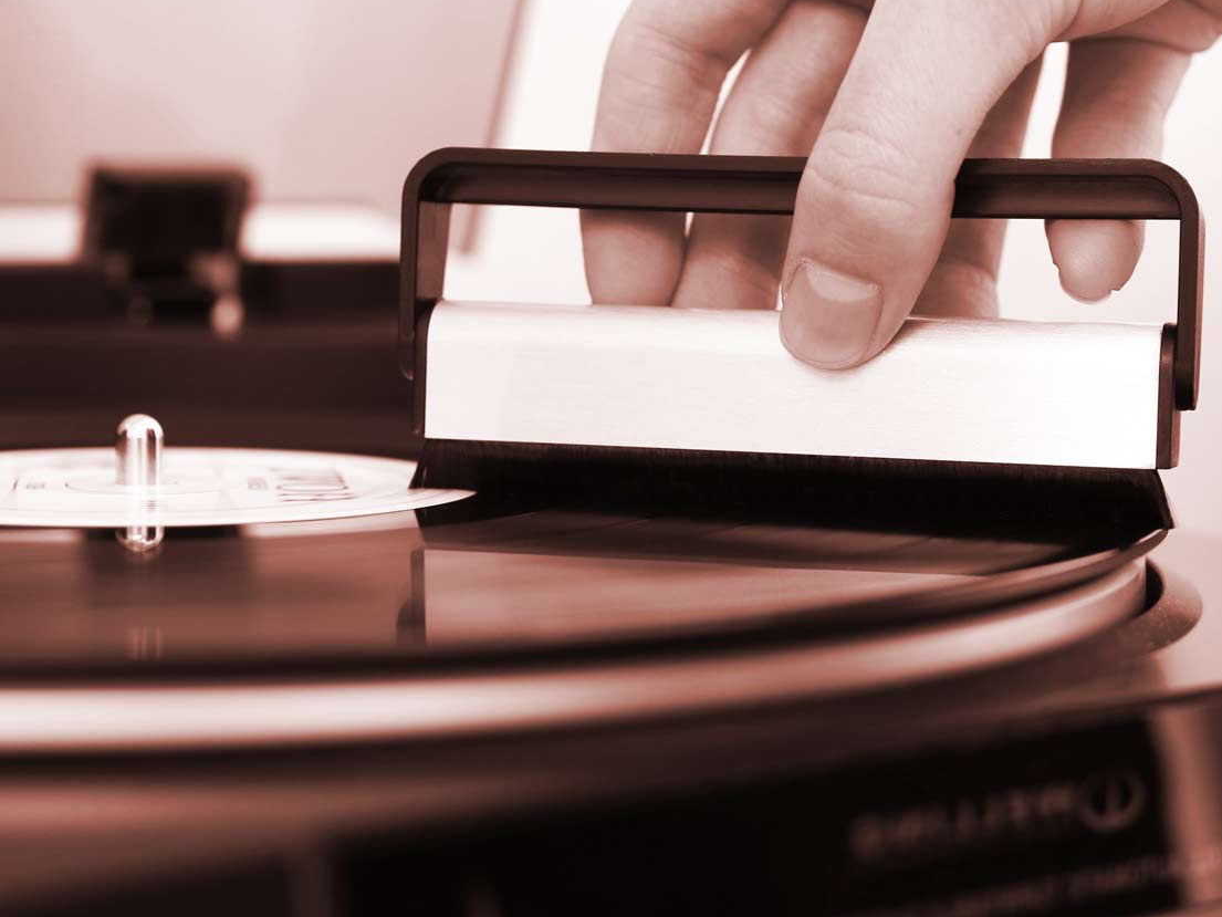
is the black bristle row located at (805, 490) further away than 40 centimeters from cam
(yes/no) No.
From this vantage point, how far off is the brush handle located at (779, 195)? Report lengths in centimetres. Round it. 30
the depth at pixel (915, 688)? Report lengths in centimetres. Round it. 23
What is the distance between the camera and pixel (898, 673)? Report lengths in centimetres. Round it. 23
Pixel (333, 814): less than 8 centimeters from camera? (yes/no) No.
